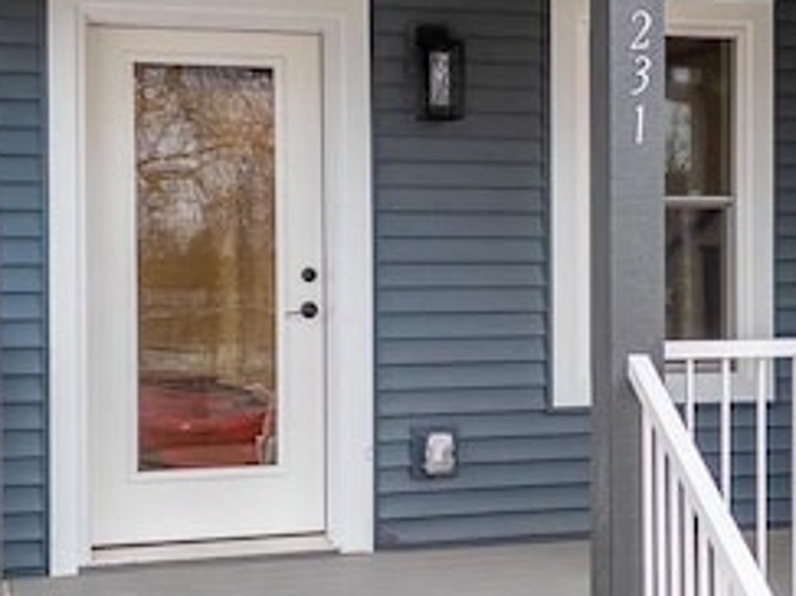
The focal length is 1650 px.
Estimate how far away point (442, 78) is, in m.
5.574
